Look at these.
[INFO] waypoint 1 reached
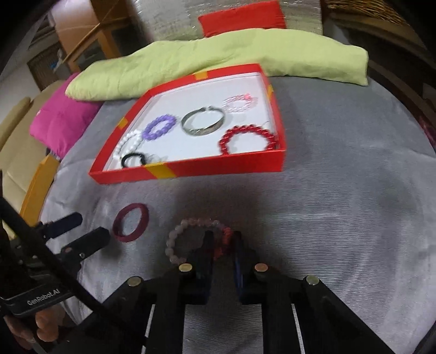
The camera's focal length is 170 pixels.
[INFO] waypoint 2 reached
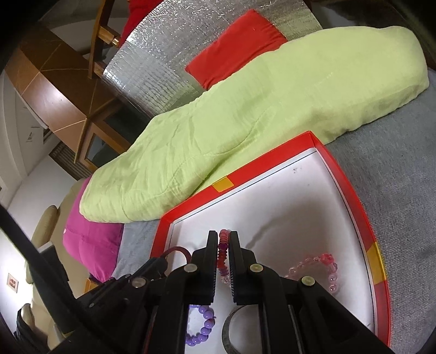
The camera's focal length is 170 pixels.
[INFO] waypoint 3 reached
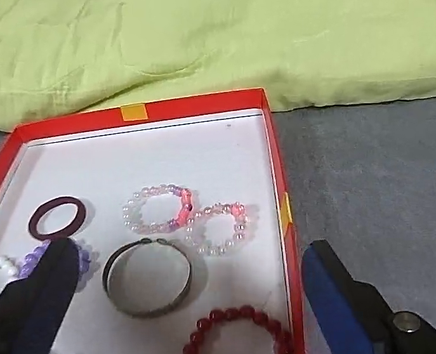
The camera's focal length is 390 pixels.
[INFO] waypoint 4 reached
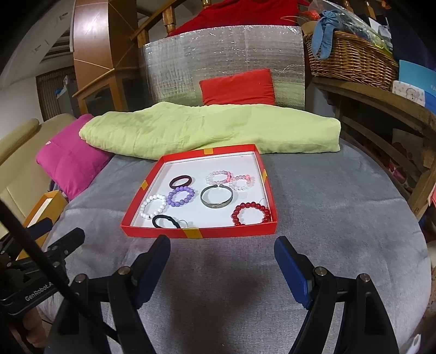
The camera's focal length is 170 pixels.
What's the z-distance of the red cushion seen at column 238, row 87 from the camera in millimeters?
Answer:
779
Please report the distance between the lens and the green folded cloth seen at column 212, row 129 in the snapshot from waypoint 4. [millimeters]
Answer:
454
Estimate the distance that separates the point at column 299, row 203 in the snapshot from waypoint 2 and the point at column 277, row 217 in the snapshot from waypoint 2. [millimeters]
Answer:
25
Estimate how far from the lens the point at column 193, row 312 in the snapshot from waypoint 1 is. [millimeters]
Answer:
109
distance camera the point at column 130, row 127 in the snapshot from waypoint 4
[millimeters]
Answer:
462
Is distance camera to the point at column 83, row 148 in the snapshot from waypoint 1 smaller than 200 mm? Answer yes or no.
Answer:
no
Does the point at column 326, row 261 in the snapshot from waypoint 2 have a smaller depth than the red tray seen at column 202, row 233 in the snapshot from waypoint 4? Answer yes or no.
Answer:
yes
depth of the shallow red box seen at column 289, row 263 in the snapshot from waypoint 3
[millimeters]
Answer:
244
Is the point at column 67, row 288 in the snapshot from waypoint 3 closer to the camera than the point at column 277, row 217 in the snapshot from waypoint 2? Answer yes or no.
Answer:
yes
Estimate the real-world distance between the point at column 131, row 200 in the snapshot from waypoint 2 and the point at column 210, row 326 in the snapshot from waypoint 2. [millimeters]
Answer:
262
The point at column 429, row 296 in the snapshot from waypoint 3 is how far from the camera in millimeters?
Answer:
228
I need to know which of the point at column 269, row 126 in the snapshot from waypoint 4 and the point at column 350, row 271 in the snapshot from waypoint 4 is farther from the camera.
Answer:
point at column 269, row 126 in the snapshot from waypoint 4
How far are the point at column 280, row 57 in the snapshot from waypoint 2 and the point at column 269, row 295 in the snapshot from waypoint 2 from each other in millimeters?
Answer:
286
